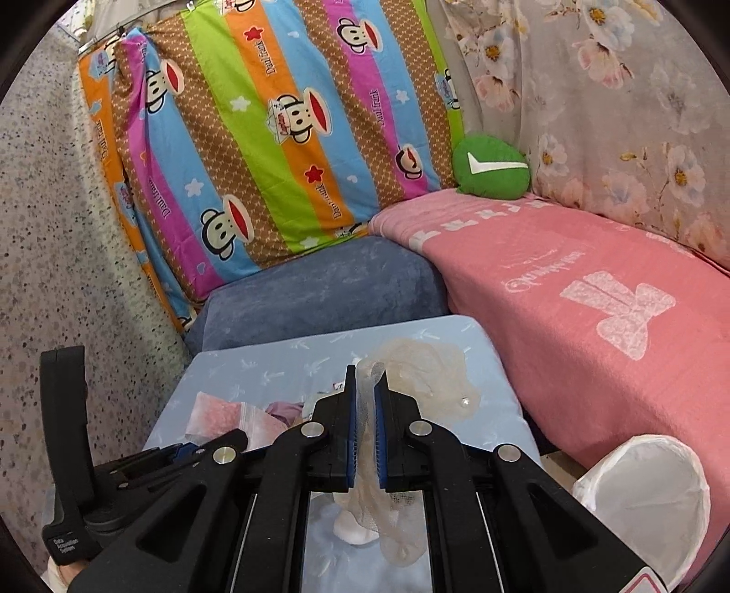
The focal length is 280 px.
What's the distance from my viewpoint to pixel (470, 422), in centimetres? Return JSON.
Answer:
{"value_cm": 34.2}
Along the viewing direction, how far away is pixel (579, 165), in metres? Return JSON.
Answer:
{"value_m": 0.711}
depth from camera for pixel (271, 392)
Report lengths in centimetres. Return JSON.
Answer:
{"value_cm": 47.0}
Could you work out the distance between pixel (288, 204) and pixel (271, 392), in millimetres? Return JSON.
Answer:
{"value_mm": 669}
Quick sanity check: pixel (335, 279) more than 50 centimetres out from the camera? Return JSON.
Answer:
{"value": true}
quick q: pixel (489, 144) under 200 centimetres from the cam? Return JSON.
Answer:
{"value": true}
